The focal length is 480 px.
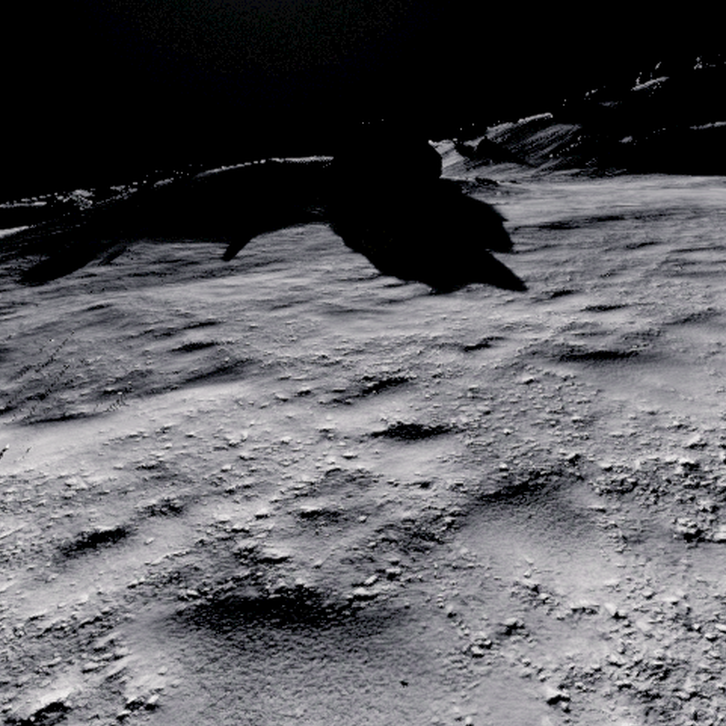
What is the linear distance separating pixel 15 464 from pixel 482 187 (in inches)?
997

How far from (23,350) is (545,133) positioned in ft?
251

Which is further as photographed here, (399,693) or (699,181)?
(699,181)

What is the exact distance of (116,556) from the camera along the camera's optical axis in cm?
312

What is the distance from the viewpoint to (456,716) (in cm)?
201

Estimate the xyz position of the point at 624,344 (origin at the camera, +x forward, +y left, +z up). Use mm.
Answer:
(5260, -2997, 211)

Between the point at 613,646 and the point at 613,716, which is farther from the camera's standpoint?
the point at 613,646

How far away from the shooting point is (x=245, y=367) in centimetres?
614

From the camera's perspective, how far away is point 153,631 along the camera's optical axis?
8.44 ft

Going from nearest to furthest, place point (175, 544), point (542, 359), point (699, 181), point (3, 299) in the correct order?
point (175, 544)
point (542, 359)
point (3, 299)
point (699, 181)

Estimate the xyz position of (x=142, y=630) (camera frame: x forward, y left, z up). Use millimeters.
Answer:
(2589, 1081, -1323)

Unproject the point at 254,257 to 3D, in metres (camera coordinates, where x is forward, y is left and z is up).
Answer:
(14.06, 3.05, 3.05)

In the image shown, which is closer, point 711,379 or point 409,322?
point 711,379

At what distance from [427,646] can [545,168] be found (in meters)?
62.5

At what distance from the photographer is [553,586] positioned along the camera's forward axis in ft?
8.26

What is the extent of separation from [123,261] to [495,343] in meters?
14.0

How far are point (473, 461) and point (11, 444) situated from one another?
4.39m

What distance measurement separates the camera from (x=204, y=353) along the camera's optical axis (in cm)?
679

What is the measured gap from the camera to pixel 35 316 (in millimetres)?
10765

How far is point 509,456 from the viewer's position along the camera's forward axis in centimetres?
367

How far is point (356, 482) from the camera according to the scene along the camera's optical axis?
11.7 ft

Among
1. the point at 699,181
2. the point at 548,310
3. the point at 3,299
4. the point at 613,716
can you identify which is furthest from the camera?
the point at 699,181

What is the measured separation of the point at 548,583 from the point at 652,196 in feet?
68.8
